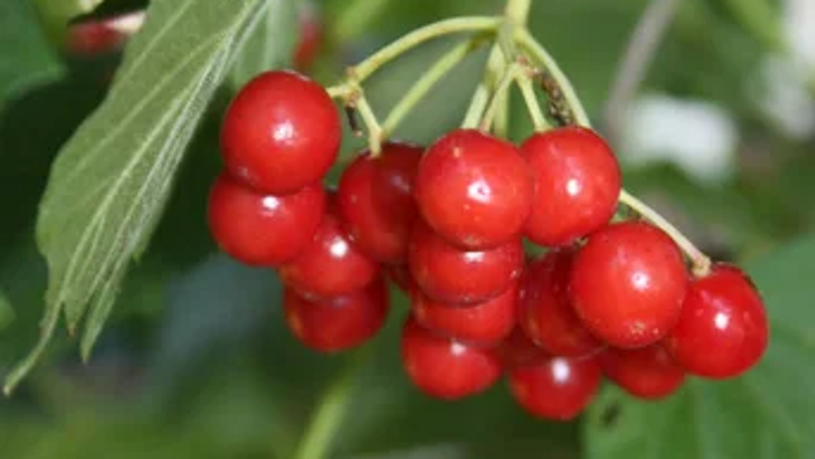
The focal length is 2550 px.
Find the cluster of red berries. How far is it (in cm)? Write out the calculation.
Pixel: (476, 258)
Edges: (224, 172), (761, 353)
Size in the image = sqrt((761 - 224)^2 + (353 - 172)^2) = 567 px
Physical size ≈ 4.3 cm
Depth = focal length * physical size / size in the image = 2550 * 4.3 / 567 = 19.3 cm
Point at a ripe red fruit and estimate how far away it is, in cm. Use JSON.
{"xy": [628, 284], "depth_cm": 18.6}
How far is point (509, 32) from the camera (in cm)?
18.9
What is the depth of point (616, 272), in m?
0.19
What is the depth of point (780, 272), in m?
0.26
